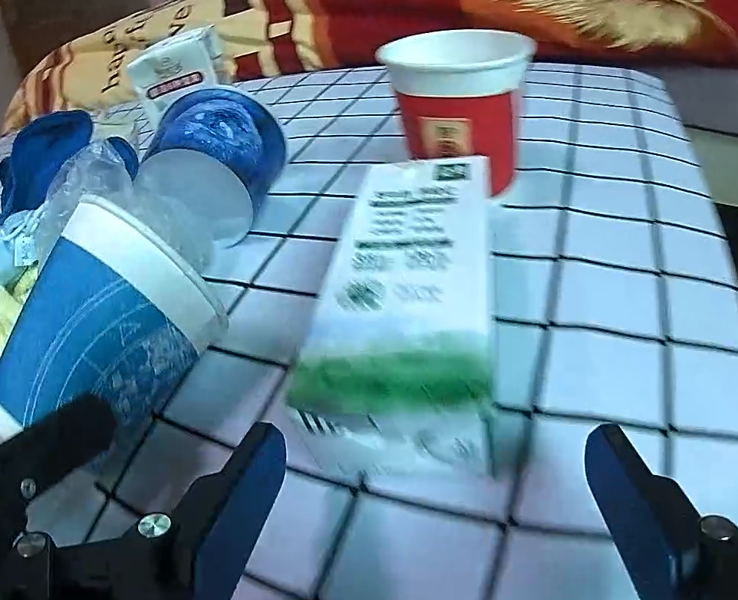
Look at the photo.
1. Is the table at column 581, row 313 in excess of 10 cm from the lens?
yes
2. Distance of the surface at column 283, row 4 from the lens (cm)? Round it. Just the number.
48
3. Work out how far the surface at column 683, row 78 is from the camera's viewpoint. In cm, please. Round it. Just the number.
37
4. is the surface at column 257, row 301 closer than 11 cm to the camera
no
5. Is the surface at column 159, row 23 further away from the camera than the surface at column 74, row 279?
yes
